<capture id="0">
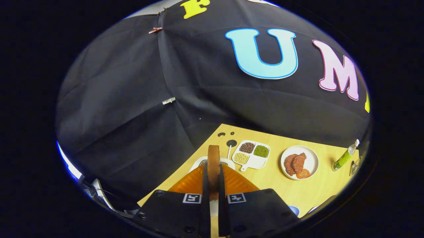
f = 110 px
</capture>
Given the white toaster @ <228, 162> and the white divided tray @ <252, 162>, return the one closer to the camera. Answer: The white toaster
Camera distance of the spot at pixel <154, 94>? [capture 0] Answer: 66.3 cm
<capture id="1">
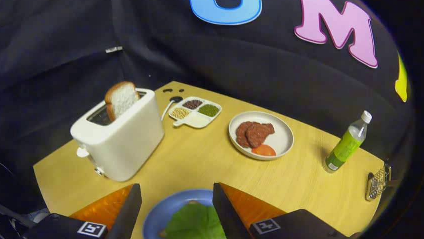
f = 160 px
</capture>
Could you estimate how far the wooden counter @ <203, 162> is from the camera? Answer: 40.7 cm
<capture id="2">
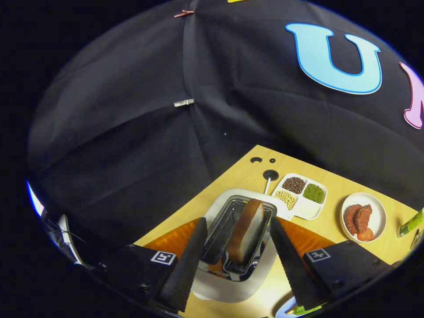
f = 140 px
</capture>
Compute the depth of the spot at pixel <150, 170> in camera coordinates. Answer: 70.5 cm
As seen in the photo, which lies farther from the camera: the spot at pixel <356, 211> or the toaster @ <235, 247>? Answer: The spot at pixel <356, 211>
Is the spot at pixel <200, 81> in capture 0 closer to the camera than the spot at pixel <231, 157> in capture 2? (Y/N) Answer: Y
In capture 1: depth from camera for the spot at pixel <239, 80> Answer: 67.3 cm
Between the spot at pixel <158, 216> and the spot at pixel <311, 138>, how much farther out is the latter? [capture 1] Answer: 23.4 cm
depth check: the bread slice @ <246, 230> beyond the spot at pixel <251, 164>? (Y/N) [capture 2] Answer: N
